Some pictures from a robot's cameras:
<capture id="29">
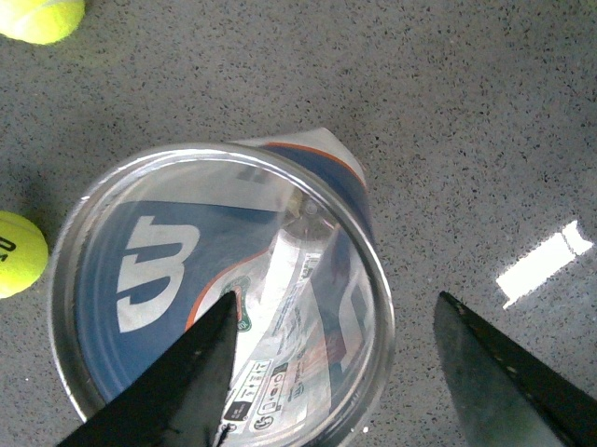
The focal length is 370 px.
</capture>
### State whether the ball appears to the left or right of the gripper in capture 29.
left

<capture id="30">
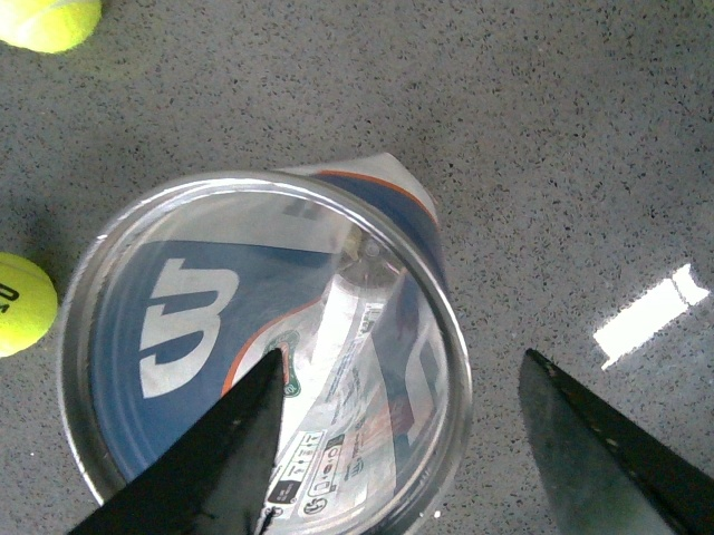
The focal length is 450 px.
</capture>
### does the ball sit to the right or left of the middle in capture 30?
left

